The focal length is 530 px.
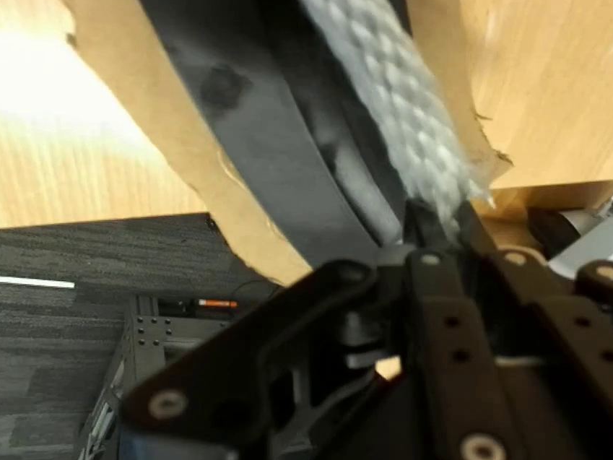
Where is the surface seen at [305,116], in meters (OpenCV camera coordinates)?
(0.000, -0.036, 0.170)

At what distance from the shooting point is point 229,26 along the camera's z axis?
14.8 cm

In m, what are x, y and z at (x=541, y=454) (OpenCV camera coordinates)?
(0.033, 0.032, 0.073)

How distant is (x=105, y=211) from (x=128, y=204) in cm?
1.1

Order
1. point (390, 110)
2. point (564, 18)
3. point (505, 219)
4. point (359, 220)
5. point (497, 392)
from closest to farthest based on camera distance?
1. point (497, 392)
2. point (390, 110)
3. point (359, 220)
4. point (564, 18)
5. point (505, 219)

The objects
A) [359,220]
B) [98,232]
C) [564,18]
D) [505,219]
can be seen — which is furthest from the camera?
[98,232]

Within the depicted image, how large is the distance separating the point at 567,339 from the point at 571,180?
284mm

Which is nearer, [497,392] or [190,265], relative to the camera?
[497,392]

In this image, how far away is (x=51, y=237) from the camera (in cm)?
131.1

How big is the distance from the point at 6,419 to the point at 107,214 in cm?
178.6

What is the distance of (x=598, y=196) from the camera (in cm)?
52.0

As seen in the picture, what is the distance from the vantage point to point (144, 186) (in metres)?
0.240

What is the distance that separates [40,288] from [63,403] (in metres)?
0.519

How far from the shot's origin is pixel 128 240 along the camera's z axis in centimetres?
138.4

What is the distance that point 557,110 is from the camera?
293 mm

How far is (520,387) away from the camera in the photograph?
0.086 meters

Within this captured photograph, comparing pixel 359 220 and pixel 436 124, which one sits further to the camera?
pixel 359 220

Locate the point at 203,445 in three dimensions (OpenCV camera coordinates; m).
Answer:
(-0.014, 0.030, 0.076)

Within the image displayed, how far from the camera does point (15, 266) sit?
1.337 metres

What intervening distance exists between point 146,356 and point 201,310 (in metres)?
0.257

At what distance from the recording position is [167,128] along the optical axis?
18.3cm

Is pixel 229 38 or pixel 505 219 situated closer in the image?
pixel 229 38
